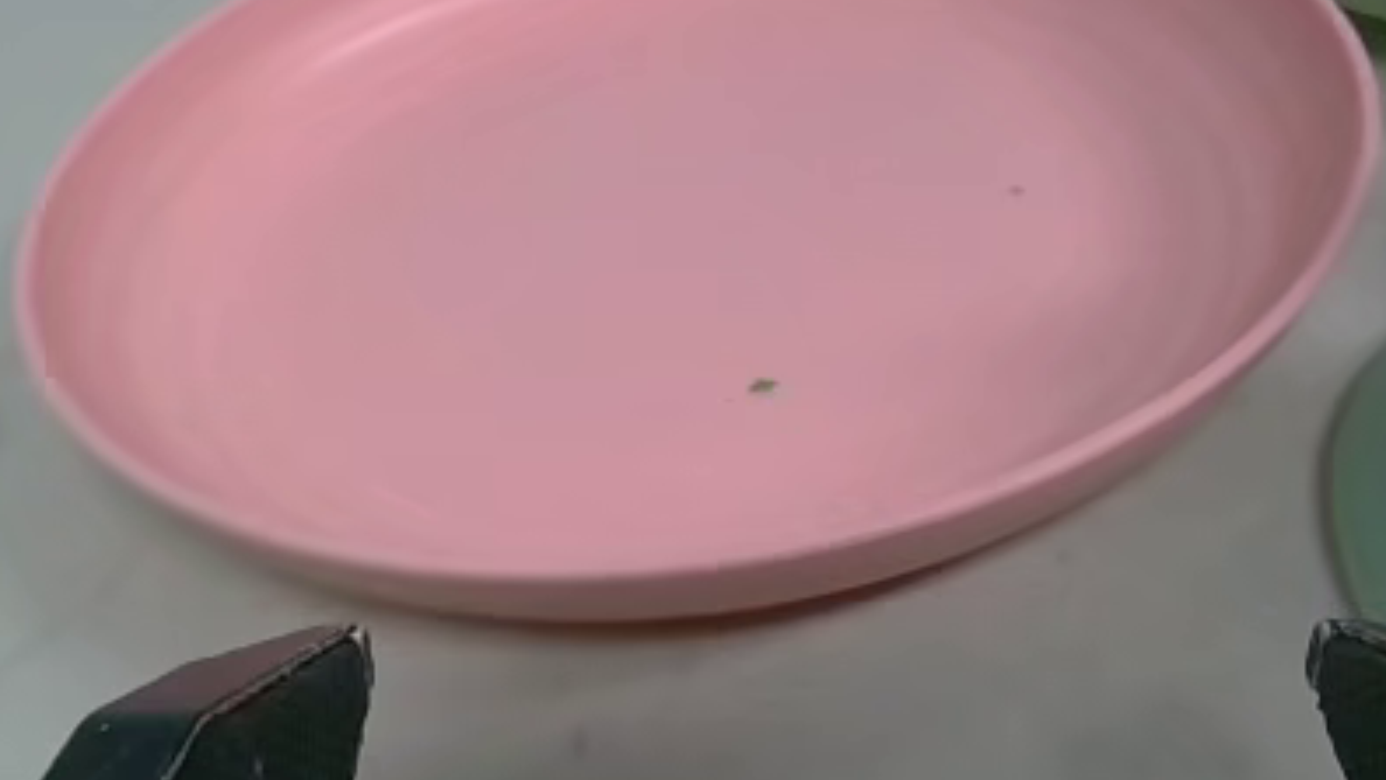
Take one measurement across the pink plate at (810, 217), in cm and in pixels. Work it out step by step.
Real size ≈ 17.8 cm
Edge pixels: (22, 330), (1373, 137)
Apparent size = sqrt((1373 - 22)^2 + (330 - 137)^2) = 1365 px
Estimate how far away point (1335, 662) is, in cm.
9.9
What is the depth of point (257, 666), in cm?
9.0
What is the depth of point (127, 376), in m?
0.195
